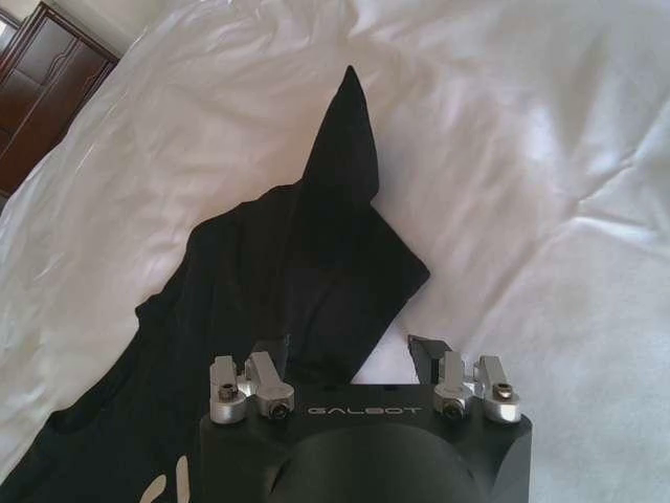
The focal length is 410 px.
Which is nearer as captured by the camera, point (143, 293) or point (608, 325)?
point (608, 325)

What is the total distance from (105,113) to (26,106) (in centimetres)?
188.0

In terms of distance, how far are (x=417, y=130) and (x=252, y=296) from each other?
0.17 m

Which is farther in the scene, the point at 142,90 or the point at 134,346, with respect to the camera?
the point at 142,90

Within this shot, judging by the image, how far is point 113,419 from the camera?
0.39m

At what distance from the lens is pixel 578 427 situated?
16.3 centimetres

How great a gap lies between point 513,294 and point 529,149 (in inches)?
3.04

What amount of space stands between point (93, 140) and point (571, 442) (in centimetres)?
102.1

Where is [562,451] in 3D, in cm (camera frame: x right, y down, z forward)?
(9.4, 8.0, 16.5)

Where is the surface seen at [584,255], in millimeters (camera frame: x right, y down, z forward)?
(113, 1, 180)

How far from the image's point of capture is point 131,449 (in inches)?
13.70

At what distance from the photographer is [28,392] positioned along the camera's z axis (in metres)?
0.52

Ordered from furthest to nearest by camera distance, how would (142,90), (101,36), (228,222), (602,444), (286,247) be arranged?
(101,36) > (142,90) > (228,222) > (286,247) > (602,444)

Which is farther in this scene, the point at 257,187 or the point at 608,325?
the point at 257,187

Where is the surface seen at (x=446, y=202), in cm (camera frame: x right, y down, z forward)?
(6.6, -2.9, 23.3)

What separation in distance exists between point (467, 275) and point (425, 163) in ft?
0.25

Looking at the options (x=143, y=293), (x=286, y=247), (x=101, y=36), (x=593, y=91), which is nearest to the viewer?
(x=593, y=91)

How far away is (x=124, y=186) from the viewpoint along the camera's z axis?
2.084ft

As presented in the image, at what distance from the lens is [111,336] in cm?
46.6

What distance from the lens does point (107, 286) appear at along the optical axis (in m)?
0.52

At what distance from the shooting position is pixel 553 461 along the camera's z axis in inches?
6.54

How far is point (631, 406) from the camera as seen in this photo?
0.505ft

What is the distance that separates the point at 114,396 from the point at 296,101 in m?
0.35
